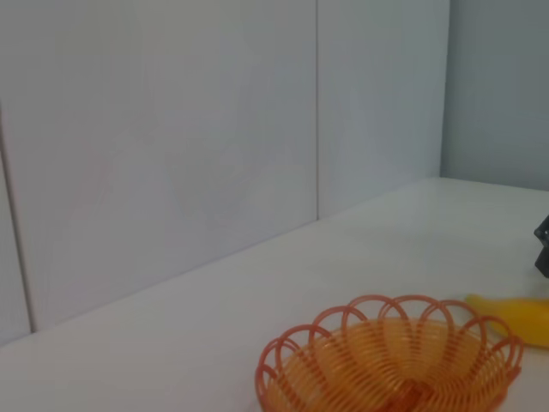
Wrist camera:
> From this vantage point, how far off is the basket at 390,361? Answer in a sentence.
The z-distance from the camera to the basket at 390,361 is 343mm.
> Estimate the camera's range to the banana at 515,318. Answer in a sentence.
Looking through the camera, the banana at 515,318 is about 380mm away.
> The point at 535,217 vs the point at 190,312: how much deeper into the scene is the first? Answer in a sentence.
In this image, the point at 535,217 is behind the point at 190,312 by roughly 222mm.
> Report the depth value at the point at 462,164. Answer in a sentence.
The scene depth at the point at 462,164 is 889mm.
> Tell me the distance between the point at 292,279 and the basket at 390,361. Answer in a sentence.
As the crow flies, the point at 292,279 to the basket at 390,361 is 180mm.
